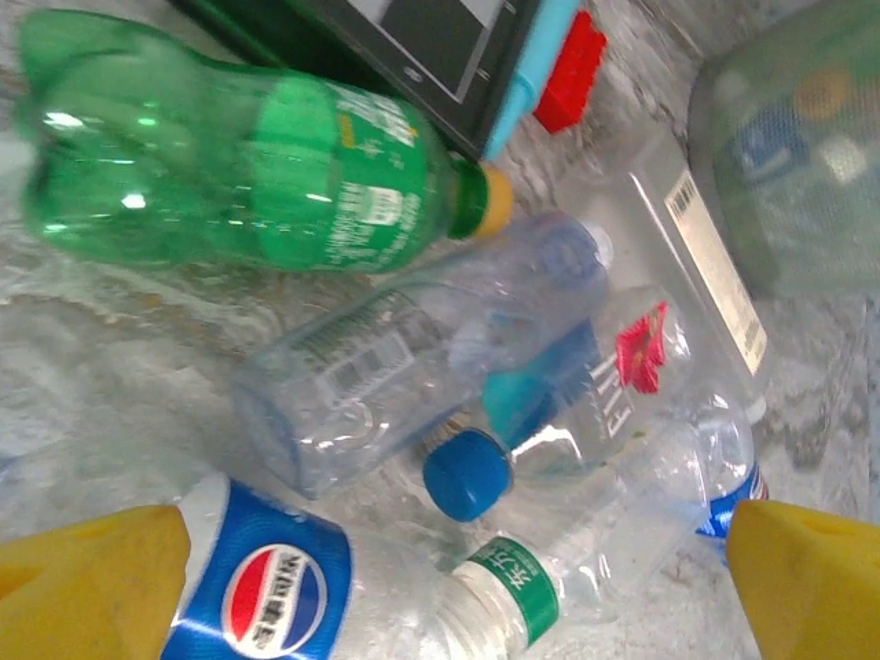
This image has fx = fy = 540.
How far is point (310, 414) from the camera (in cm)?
15.2
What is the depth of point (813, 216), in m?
0.35
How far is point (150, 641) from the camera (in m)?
0.08
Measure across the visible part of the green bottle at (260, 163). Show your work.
True size ≈ 5.4 cm
Edges: (247, 263), (273, 68)
Apparent size = √((273 - 247)² + (263 - 68)²) = 197 px
